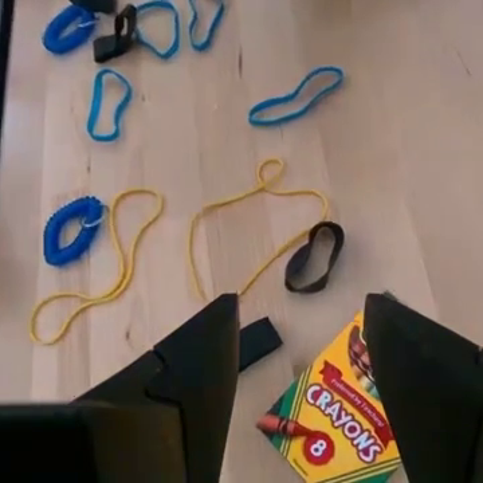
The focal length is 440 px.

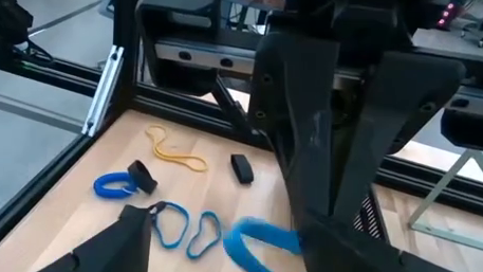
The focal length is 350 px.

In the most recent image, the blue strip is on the left.
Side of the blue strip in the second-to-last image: right.
